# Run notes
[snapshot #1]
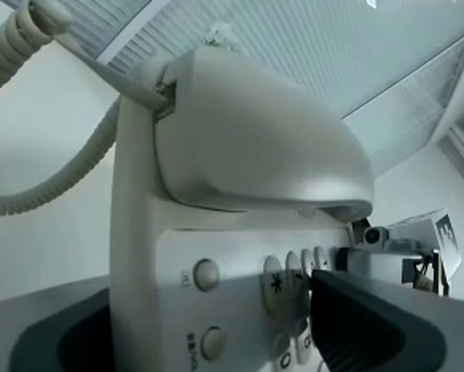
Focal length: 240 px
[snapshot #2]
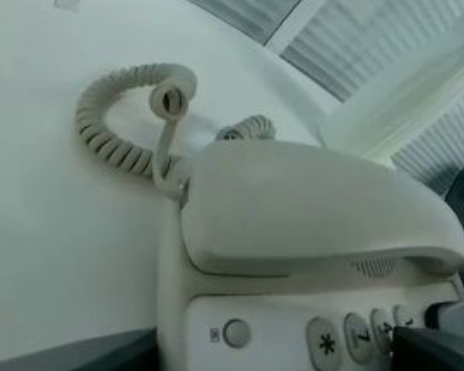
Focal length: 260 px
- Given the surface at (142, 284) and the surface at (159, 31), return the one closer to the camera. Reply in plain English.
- Should be the surface at (142, 284).
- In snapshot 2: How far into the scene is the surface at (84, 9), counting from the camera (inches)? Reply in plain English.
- 8.0 inches from the camera.
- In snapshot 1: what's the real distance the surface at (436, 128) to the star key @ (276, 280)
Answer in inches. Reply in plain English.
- I get 131.2 inches.
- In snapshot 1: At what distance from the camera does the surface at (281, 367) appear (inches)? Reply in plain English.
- About 3.2 inches from the camera.
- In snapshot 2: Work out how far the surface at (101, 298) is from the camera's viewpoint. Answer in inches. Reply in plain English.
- Close to 4.1 inches.
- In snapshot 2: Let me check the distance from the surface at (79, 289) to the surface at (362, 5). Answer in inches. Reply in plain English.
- About 20.4 inches, straight-line.
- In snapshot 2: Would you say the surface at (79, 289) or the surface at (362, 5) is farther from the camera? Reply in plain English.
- Farther: the surface at (362, 5)
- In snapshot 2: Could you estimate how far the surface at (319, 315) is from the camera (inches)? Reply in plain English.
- I'd estimate 3.2 inches.
